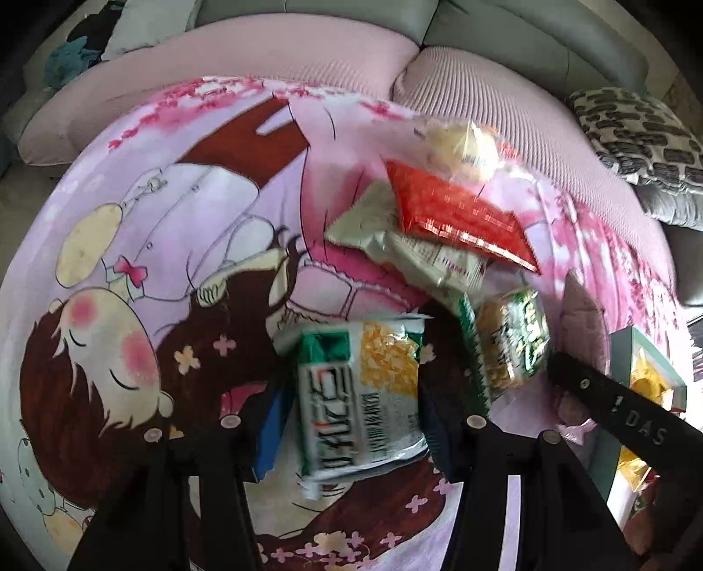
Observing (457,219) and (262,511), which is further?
(457,219)

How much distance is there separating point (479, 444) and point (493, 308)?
70 mm

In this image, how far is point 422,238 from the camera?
133 millimetres

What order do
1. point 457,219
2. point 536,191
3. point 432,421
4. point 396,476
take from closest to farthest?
point 432,421 < point 396,476 < point 457,219 < point 536,191

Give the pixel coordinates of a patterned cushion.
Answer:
[637,127]

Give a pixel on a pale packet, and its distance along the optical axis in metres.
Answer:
(408, 246), 0.130 metres

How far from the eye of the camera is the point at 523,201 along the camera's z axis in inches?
7.34

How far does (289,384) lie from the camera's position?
104mm

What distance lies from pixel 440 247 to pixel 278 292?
0.281 feet

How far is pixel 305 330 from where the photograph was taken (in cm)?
10.1

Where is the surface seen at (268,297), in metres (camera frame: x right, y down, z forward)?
(-0.039, -0.002, 0.125)

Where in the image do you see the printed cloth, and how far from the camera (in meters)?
[154,219], 0.123 meters

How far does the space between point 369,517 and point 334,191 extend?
176 mm

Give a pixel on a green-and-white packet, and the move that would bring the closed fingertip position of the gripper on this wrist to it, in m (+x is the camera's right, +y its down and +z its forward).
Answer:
(360, 395), offset (0.004, 0.000, -0.034)

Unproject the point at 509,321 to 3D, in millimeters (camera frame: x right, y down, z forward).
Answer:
(77, 9, 114)

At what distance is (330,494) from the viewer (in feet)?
0.330

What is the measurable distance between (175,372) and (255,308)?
0.052 meters

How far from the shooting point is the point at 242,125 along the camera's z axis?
163 millimetres

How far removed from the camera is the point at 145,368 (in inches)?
4.09

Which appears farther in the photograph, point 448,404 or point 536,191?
point 536,191

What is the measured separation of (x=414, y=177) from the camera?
13.2 centimetres
